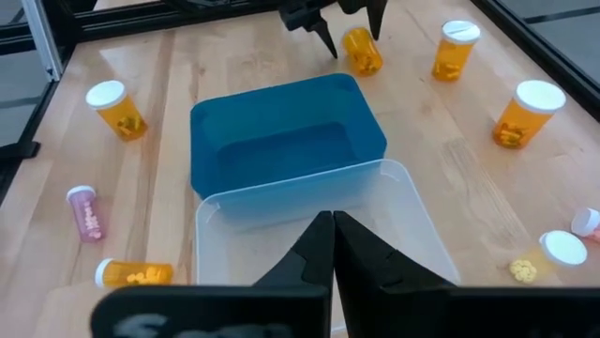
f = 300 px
Prompt: The arm sets a ruler down so it separates the white cap at (540, 98) from the bottle at (109, 99). Which side of the ruler is the bottle at (109, 99) on in the image, left or right?
Response: left

Prompt: Sweeping right in the camera image, does the gripper travel away from or toward the white cap at (540, 98)?
Response: toward

Prompt: If I rotate the picture 270 degrees clockwise, is the gripper above or below the bottle at (109, 99)?
Response: above

